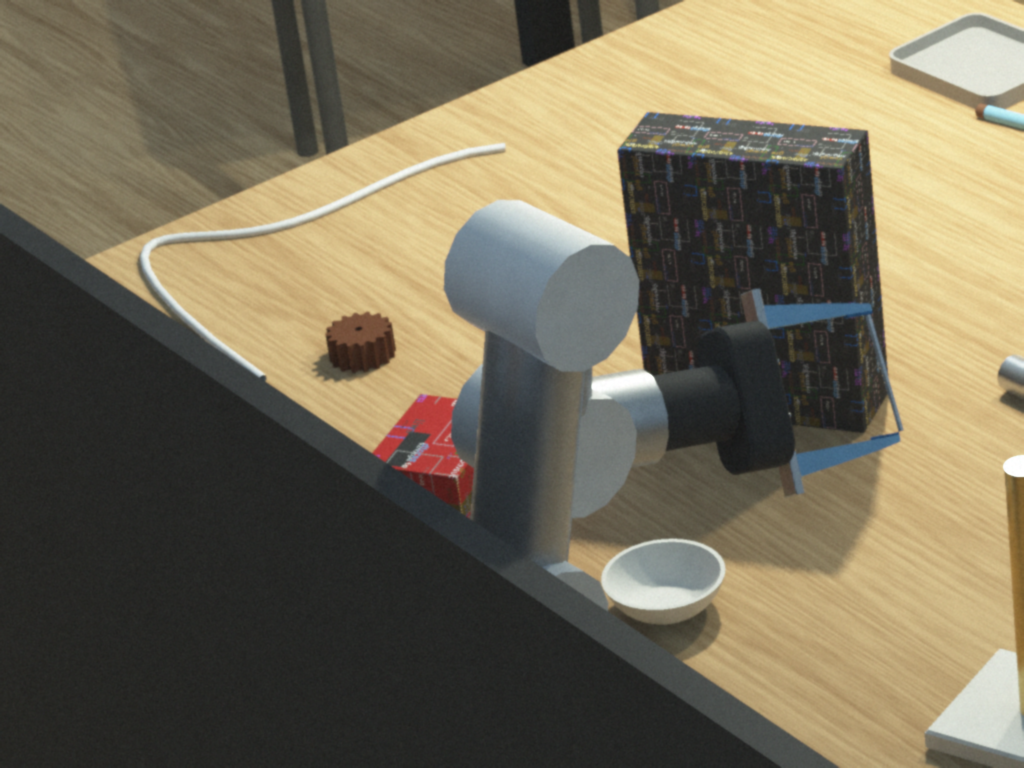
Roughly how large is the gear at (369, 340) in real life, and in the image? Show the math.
Physical span: about 5.0 cm
Endpoints: (328, 348), (393, 336)
Span in the image = sqrt((393 - 328)^2 + (348 - 336)^2) = 66 px
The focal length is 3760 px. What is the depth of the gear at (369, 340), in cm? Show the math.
Distance = focal length * physical span / span in the image = 3760 * 5.0 / 66 = 284.8 cm
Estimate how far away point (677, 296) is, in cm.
266.8
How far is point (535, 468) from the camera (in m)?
2.17
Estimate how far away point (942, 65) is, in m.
3.14
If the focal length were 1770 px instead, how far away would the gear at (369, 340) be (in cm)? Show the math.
Distance = focal length * physical span / span in the image = 1770 * 5.0 / 66 = 134.1 cm
